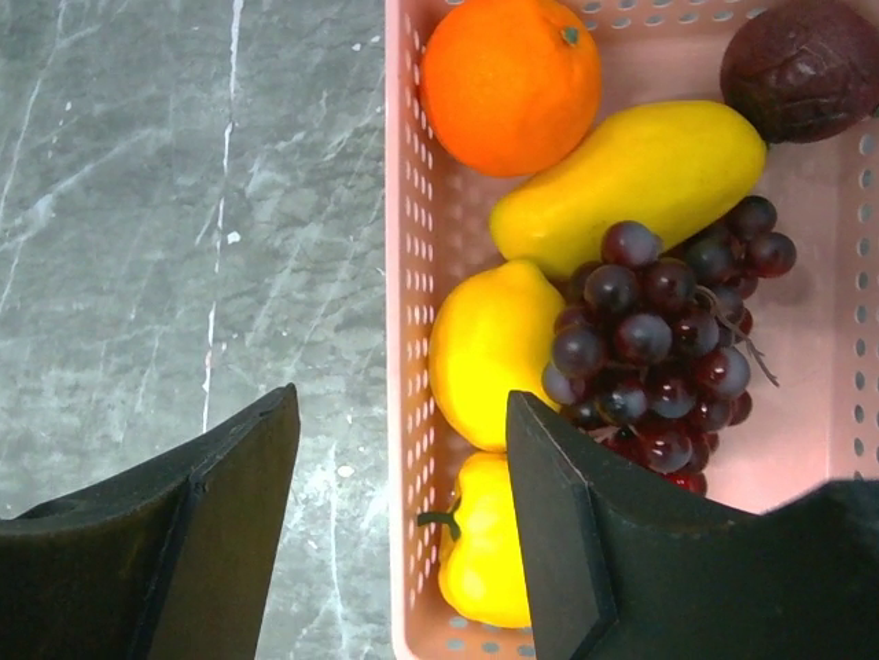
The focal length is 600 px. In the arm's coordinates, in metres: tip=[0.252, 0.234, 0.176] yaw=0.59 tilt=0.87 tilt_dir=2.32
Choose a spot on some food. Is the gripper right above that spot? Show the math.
Food: at (510, 90)
Going straight down, the gripper lands at: (460, 367)
Offset right in the image: about 0.022 m
Offset up in the image: about 0.107 m
Image right, in the arm's axes = (cos(yaw), sin(yaw)) = (cos(0.59), sin(0.59)) = (0.831, 0.556)
Image up, in the arm's axes = (-sin(yaw), cos(yaw)) = (-0.556, 0.831)
Move = offset right * image right + offset up * image up = 0.022 * (0.831, 0.556) + 0.107 * (-0.556, 0.831) = (-0.041, 0.101) m
Goal = tip + move = (0.252, 0.234) + (-0.041, 0.101) = (0.211, 0.335) m
Distance to move = sqrt((-0.041)^2 + 0.101^2) = 0.109 m
Lined up (within 0.02 m)? 0.109 >= 0.02, so no
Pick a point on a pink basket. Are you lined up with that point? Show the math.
Pink basket: at (874, 330)
Going straight down, the gripper lands at: (460, 367)
Offset right in the image: about 0.174 m
Offset up in the image: about 0.015 m
Image right, in the arm's axes = (cos(yaw), sin(yaw)) = (cos(0.59), sin(0.59)) = (0.831, 0.556)
Image up, in the arm's axes = (-sin(yaw), cos(yaw)) = (-0.556, 0.831)
Move = offset right * image right + offset up * image up = 0.174 * (0.831, 0.556) + 0.015 * (-0.556, 0.831) = (0.136, 0.109) m
Goal = tip + move = (0.252, 0.234) + (0.136, 0.109) = (0.388, 0.343) m
Distance to move = sqrt(0.136^2 + 0.109^2) = 0.174 m
Lined up (within 0.02 m)? 0.174 >= 0.02, so no
